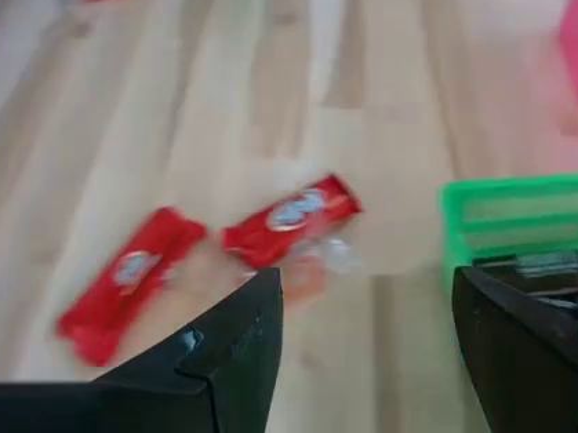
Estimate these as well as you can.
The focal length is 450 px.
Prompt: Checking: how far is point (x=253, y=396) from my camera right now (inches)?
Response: 3.1

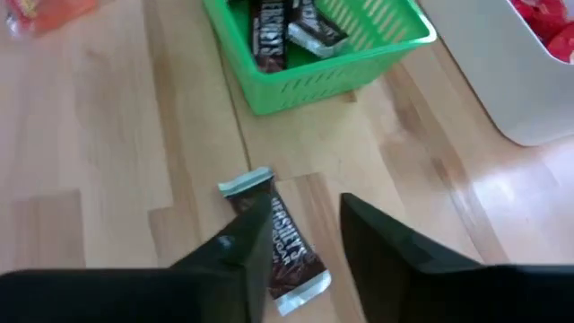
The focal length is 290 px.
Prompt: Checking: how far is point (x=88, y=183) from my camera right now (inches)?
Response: 6.0

